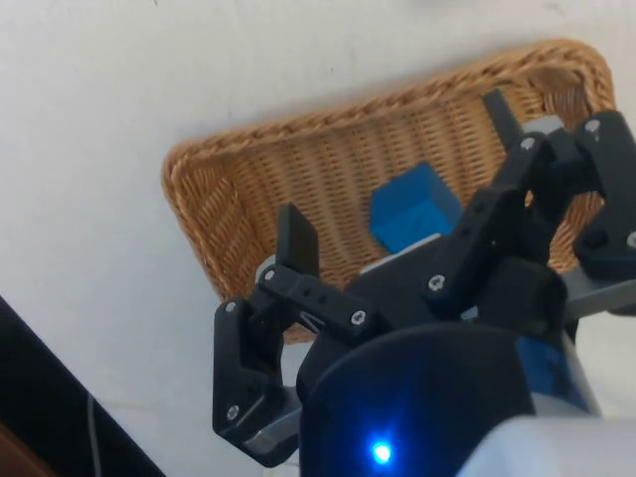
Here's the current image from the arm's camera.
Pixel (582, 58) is 0.058 meters above the table.
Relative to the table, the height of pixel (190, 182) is 0.052 meters.
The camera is 0.412 meters above the table.
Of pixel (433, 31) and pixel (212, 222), pixel (433, 31) is lower.
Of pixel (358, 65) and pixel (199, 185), pixel (358, 65) is lower.
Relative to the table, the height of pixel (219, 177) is 0.019 meters.
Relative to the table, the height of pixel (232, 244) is 0.040 meters.
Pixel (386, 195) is 0.031 meters above the table.
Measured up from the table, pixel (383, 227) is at 0.066 meters.
